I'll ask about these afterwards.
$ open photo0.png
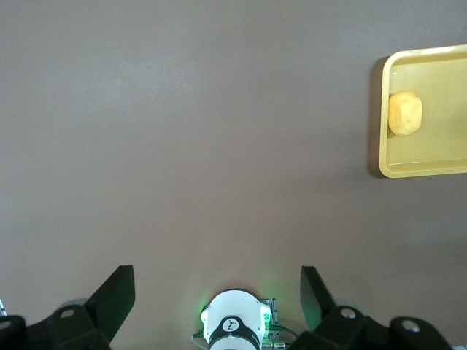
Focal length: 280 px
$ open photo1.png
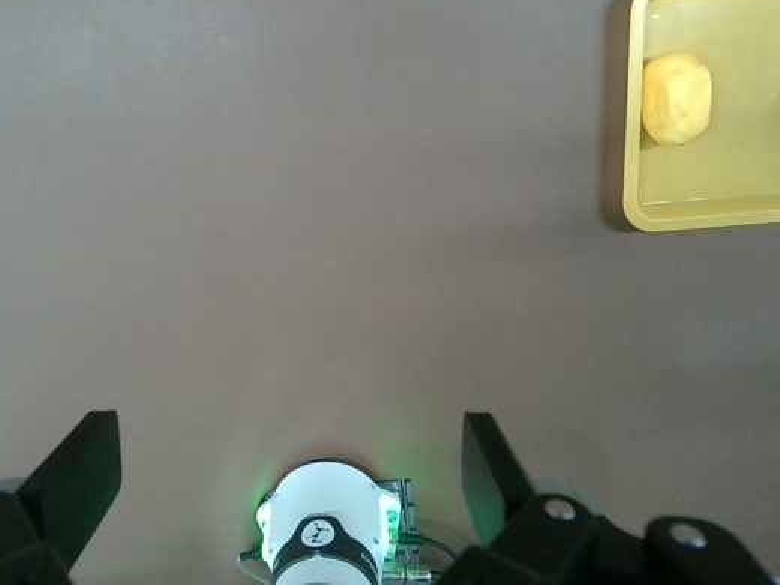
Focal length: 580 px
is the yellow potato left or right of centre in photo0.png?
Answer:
Right
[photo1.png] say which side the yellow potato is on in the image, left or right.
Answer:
Right
